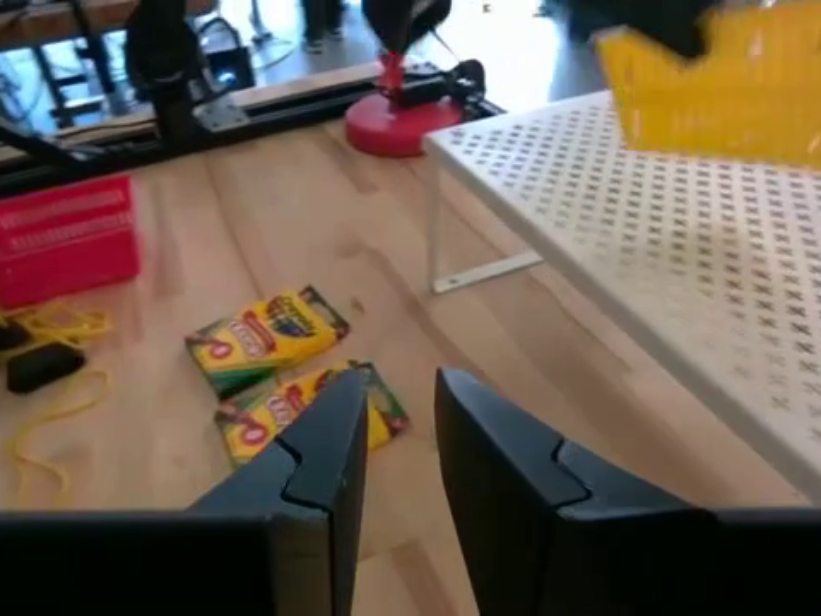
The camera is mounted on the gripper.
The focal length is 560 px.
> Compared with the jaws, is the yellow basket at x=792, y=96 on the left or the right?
right
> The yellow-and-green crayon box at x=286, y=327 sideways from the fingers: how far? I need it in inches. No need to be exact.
left: 3 in
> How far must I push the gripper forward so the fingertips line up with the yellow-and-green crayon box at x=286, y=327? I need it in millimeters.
305 mm
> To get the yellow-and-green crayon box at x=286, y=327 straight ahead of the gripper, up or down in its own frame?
down
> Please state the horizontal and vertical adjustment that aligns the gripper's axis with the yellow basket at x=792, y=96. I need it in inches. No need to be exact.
right: 6 in, up: 2 in
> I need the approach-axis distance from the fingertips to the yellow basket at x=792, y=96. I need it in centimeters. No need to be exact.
12 cm
